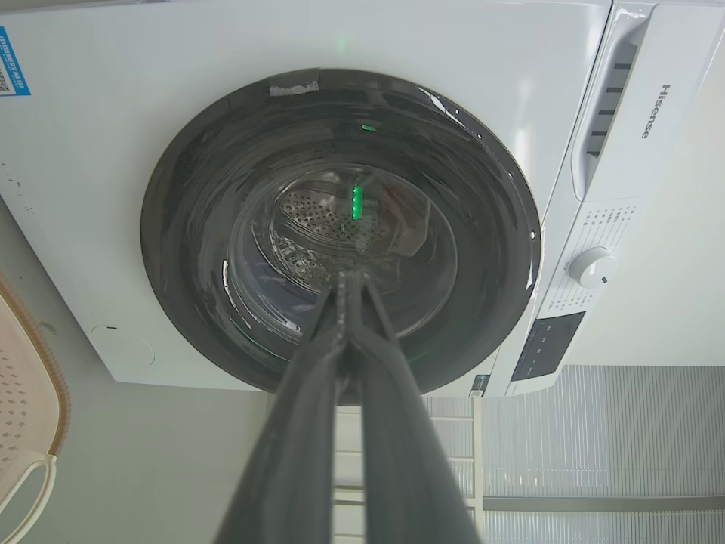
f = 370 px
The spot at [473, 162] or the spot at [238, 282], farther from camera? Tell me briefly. I'd go with the spot at [238, 282].
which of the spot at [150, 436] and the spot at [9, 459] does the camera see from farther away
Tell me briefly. The spot at [150, 436] is more distant.
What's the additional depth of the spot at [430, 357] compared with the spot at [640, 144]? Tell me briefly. The spot at [430, 357] is farther by 142 mm.
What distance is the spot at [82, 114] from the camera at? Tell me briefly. 395 mm from the camera.
